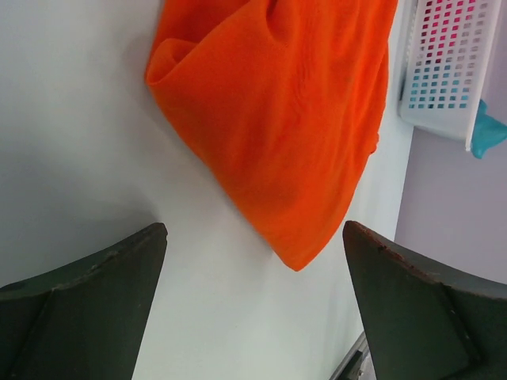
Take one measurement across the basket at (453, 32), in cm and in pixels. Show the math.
True size: about 11.0 cm
Edge pixels: (408, 59), (485, 75)
Size in pixels = sqrt((485 - 408)^2 + (75 - 59)^2) = 79 px
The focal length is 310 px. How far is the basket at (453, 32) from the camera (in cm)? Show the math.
Depth = focal length * true size / size in pixels = 310 * 11.0 / 79 = 43.2 cm
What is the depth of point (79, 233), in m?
0.12
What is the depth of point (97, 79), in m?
0.12
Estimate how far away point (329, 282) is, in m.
0.35
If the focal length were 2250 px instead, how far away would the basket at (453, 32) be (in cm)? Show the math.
Depth = focal length * true size / size in pixels = 2250 * 11.0 / 79 = 313.3 cm
